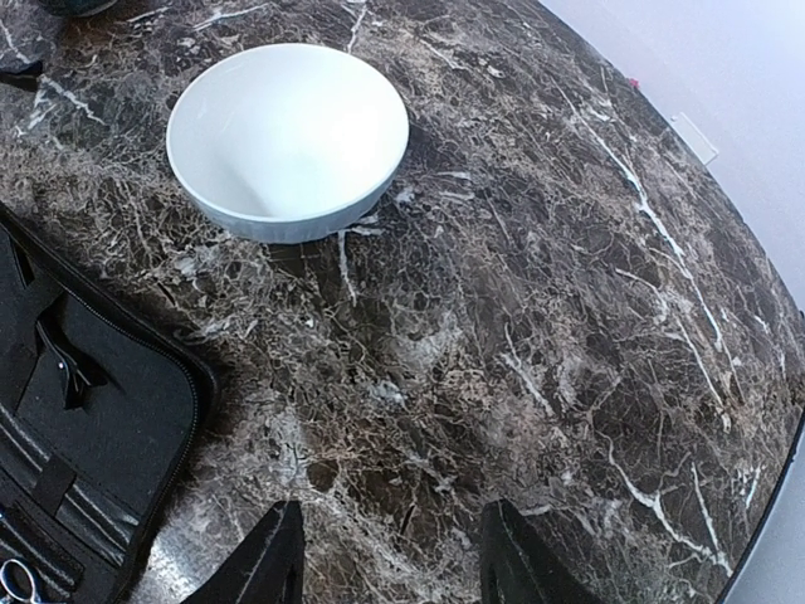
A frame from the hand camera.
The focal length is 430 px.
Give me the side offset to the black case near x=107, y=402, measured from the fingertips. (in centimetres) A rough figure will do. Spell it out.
Left fourteen centimetres
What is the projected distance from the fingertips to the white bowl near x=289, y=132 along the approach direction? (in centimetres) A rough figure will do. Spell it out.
Nineteen centimetres
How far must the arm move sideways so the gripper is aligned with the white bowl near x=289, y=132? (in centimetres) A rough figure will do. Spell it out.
Left six centimetres
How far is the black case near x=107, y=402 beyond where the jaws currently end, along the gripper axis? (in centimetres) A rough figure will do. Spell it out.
Seven centimetres
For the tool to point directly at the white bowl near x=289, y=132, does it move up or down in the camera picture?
Up
